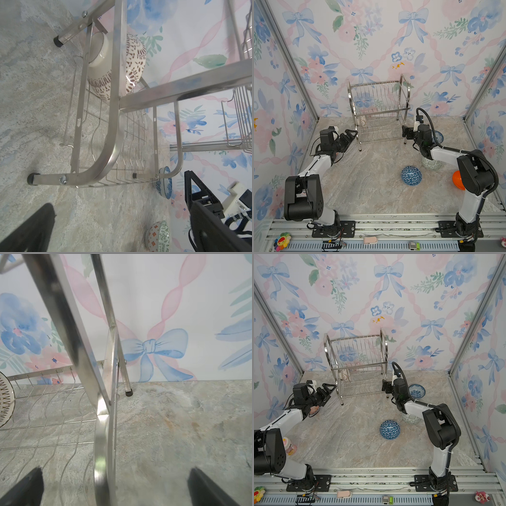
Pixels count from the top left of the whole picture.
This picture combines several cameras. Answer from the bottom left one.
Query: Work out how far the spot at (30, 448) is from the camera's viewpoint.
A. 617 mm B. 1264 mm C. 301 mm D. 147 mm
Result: C
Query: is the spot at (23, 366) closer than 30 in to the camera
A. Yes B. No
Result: A
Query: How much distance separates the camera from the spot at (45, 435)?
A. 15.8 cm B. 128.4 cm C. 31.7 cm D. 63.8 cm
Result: C
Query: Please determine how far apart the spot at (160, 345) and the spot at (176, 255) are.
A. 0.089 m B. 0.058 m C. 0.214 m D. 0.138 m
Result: D
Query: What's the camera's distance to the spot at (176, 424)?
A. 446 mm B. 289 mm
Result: B
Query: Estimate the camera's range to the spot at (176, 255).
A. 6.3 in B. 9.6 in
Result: B
